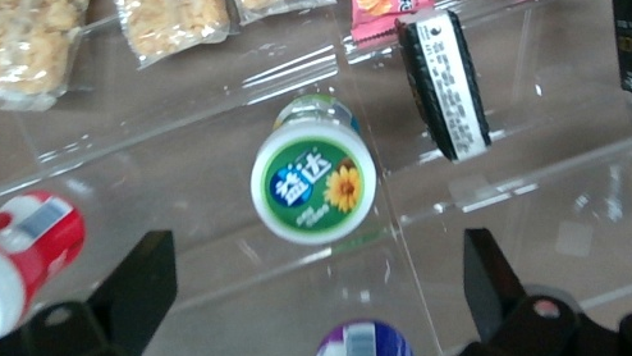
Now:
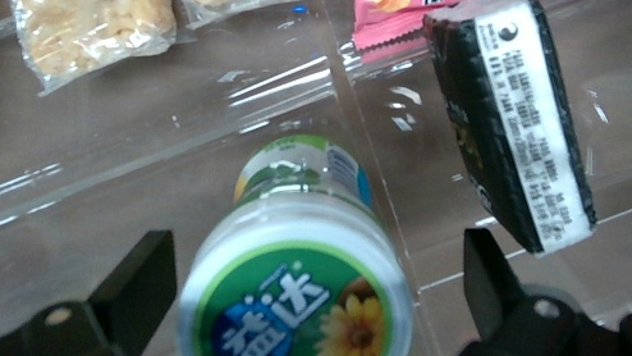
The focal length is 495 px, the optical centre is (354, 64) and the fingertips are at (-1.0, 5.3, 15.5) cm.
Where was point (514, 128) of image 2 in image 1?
[440, 86]
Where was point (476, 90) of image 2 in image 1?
[417, 63]
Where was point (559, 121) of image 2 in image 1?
[467, 82]
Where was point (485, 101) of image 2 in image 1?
[422, 70]
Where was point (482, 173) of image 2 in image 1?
[425, 115]
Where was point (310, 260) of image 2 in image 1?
[321, 147]
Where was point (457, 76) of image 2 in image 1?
[409, 56]
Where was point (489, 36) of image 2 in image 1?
[424, 32]
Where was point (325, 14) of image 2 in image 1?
[332, 16]
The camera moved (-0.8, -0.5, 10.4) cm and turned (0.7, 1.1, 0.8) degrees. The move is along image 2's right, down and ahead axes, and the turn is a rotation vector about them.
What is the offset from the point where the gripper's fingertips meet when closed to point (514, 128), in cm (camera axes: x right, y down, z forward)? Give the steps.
Same point in image 1: (440, 86)
Lens distortion: small
Corrected for the turn = (440, 86) rotated by (-0.7, -1.1, -0.8) degrees = (431, 91)
Shift in x = 431 - 514 = -83 px
Pixels from centre = 431 - 354 = 77 px
Depth = (focal length × move right - pixels from centre × move ahead) / shift = (495 × (-0.8) - 77 × 10.4) / (-83) = (-396 - 800.8) / (-83) = -1196.8 / (-83) = 14.4 cm
Right of the camera = (x - centre x) × depth / focal length = (514 - 354) × 14.4 / 495 = 4.7 cm
Down from the camera = (y - centre y) × depth / focal length = (128 - 64) × 14.4 / 495 = 1.9 cm
From the fingertips = (right, down, depth) - fingertips = (4.7, 1.9, 14.4) - (-1.0, 5.3, 15.5) = (5.7, -3.4, -1.1) cm
If I closed now, would that point be between the fingertips? no
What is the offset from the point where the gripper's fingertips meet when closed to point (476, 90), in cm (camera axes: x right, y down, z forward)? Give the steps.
Same point in image 1: (417, 63)
Lens distortion: small
Corrected for the turn = (417, 63) rotated by (-0.7, -1.1, -0.8) degrees = (407, 68)
Shift in x = 407 - 476 = -69 px
Pixels from centre = 407 - 354 = 53 px
Depth = (focal length × move right - pixels from centre × move ahead) / shift = (495 × (-0.8) - 53 × 10.4) / (-69) = (-396 - 551.2) / (-69) = -947.2 / (-69) = 13.7 cm
Right of the camera = (x - centre x) × depth / focal length = (476 - 354) × 13.7 / 495 = 3.4 cm
Down from the camera = (y - centre y) × depth / focal length = (90 - 64) × 13.7 / 495 = 0.7 cm
From the fingertips = (right, down, depth) - fingertips = (3.4, 0.7, 13.7) - (-1.0, 5.3, 15.5) = (4.4, -4.6, -1.8) cm
If I closed now, would that point be between the fingertips? no
